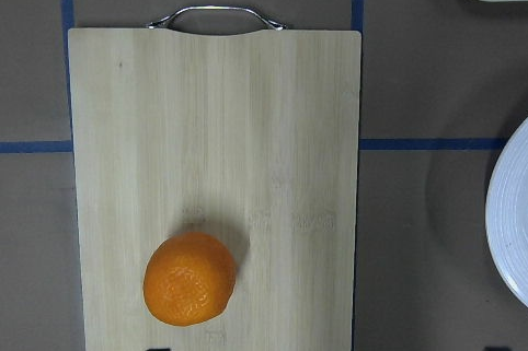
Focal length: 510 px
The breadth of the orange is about 72mm.
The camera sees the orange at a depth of 383mm.
